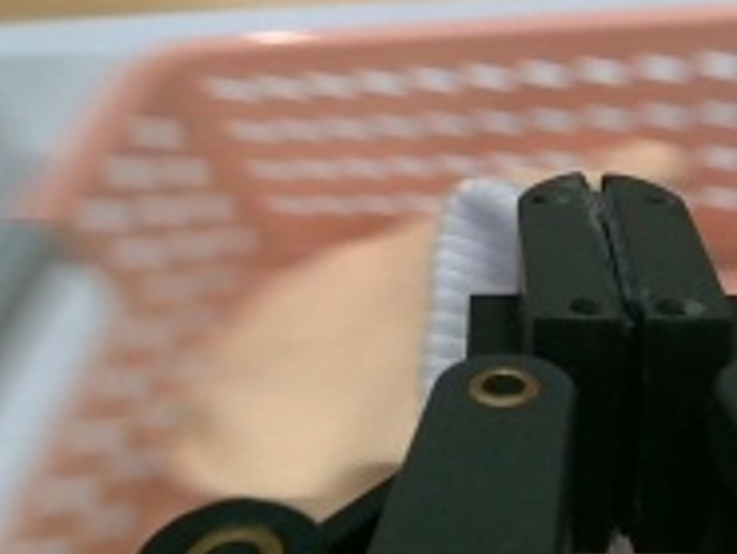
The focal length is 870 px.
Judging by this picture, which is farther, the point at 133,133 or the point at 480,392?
the point at 133,133

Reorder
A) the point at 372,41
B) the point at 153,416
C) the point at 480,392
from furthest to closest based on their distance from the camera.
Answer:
the point at 153,416 > the point at 372,41 > the point at 480,392

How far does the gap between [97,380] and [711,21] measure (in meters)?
0.174

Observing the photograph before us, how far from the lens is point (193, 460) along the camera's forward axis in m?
0.237

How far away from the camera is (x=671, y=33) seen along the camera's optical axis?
0.198 m

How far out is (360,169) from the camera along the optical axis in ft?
0.860

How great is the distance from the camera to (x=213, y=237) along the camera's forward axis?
271 mm

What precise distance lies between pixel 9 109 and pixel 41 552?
0.256 metres

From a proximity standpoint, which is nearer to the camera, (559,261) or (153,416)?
(559,261)

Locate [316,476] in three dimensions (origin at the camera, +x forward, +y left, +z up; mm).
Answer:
(215, 11, -47)

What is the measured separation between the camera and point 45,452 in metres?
0.220

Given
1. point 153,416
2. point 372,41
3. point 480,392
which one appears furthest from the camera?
point 153,416

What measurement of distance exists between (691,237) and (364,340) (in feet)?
0.492

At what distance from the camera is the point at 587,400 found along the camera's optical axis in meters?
0.083

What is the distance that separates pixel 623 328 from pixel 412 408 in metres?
0.131

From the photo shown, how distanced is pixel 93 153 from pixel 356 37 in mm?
72

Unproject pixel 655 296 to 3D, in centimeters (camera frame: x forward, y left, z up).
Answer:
(8.1, -2.8, -0.2)

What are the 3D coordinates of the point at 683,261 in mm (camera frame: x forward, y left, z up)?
(87, -33, 2)

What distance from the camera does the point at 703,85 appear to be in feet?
0.675

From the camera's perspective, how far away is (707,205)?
0.768ft

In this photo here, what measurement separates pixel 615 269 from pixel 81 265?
16.8 cm

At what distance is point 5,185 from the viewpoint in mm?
357

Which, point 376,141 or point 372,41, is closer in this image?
point 372,41
